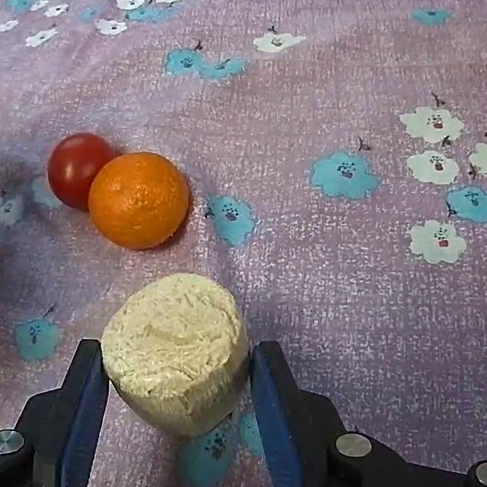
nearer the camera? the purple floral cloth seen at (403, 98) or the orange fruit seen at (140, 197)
orange fruit
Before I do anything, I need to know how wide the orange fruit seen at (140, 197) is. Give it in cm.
3.4
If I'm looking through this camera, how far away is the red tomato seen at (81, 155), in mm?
182
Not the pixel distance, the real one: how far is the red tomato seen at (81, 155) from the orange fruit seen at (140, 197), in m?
0.039
